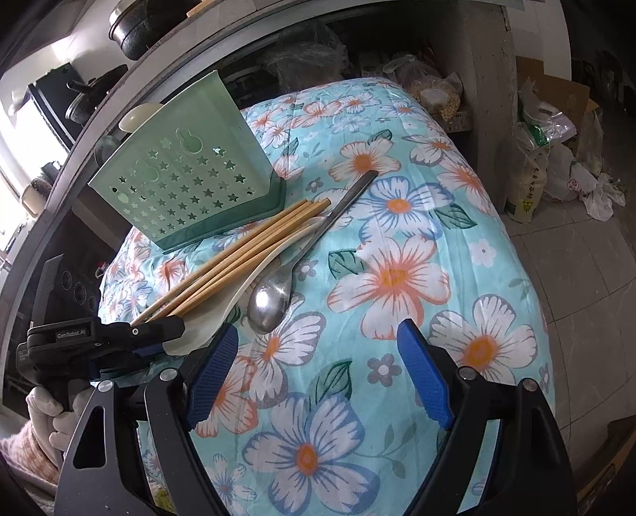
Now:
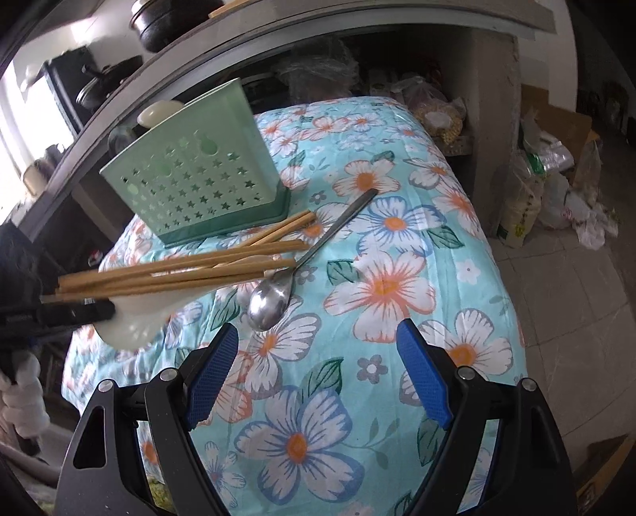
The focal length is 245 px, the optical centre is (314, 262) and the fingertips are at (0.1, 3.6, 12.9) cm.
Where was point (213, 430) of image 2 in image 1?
[220, 442]
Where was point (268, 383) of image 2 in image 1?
[273, 391]
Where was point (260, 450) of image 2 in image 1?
[268, 462]
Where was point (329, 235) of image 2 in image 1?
[328, 224]
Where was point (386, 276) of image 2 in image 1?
[394, 265]
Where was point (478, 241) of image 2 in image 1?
[491, 219]
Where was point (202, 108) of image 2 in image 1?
[180, 105]
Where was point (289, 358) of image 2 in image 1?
[294, 362]
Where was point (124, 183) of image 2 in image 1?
[114, 193]
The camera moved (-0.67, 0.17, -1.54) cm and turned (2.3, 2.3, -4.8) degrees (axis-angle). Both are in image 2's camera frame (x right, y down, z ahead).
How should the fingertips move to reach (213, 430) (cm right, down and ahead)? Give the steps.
Match in image 1: (220, 442)
Lens distortion: too large to triangulate
Depth ≈ 12.3 cm
Right of the camera ≈ -6.7 cm
Down from the camera ≈ 11.1 cm
Offset = (right, down, depth) - fingertips = (-6.7, 11.1, 12.3) - (0.1, 3.6, 12.9) = (-6.8, 7.5, -0.6) cm
Between the fingers? no
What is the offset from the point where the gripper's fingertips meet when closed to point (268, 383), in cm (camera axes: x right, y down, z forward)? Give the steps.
Match in image 1: (273, 391)
Lens distortion: large, but it mostly cancels out here
Corrected for the turn = (273, 391) rotated by (-2.3, -2.3, 4.8) degrees = (250, 401)
Shift in x = 250 - 268 = -18 px
Pixels from centre = 250 - 314 = -64 px
Depth = (focal length × move right - pixels from centre × move ahead) / shift = (245 × (-0.67) - (-64) × (-1.54)) / (-18) = (-164.15 - 98.56) / (-18) = -262.71 / (-18) = 14.6 cm
Right of the camera ≈ -3.1 cm
Down from the camera ≈ 8.0 cm
Offset = (right, down, depth) - fingertips = (-3.1, 8.0, 14.6) - (0.1, 3.6, 12.9) = (-3.2, 4.4, 1.7) cm
Between the fingers? no
